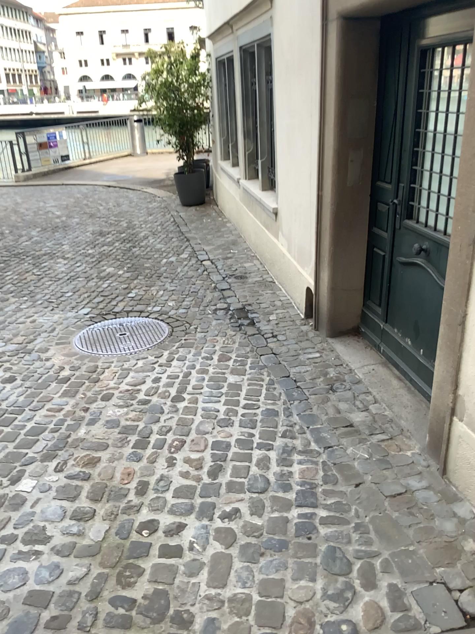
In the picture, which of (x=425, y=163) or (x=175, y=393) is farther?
(x=175, y=393)

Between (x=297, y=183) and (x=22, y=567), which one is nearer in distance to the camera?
(x=22, y=567)

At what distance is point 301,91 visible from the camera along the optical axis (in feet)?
12.6

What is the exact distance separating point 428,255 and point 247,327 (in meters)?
1.62

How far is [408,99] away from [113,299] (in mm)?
2930

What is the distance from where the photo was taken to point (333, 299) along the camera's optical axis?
3.64 metres

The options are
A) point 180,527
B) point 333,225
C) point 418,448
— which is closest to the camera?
point 180,527

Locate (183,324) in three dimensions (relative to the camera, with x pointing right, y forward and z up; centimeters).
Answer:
(-42, 407, -11)

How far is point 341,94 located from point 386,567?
2.53 meters

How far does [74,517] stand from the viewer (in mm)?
2139

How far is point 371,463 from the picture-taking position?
2428 mm

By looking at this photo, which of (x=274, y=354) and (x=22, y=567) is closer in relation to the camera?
(x=22, y=567)

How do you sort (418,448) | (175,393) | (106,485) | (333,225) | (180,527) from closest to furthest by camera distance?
(180,527)
(106,485)
(418,448)
(175,393)
(333,225)

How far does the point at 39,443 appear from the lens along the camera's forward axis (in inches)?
104

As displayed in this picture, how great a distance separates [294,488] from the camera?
229 centimetres

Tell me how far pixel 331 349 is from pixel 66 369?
1.77m

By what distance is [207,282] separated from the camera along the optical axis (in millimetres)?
4969

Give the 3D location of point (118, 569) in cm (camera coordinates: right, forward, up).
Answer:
(-42, 188, -93)

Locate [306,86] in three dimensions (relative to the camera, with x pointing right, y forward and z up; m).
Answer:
(0.50, 3.75, 1.60)

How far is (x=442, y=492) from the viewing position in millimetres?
2213

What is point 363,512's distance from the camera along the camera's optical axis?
6.98 feet

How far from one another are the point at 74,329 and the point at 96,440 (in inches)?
63.0

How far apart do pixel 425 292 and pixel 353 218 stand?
2.76ft
